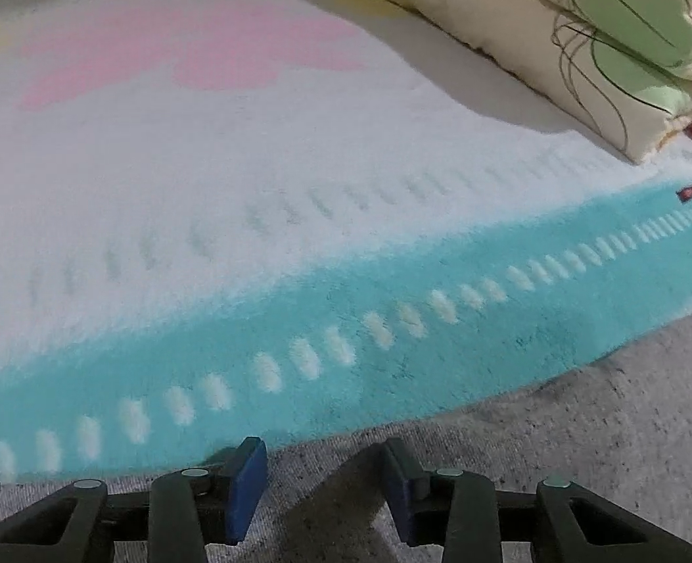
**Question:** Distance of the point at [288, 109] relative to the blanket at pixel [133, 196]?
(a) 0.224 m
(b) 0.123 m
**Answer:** b

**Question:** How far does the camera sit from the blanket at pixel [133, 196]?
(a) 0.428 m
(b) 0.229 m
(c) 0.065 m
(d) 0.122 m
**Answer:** b

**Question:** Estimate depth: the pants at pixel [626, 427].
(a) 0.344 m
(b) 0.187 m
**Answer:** b

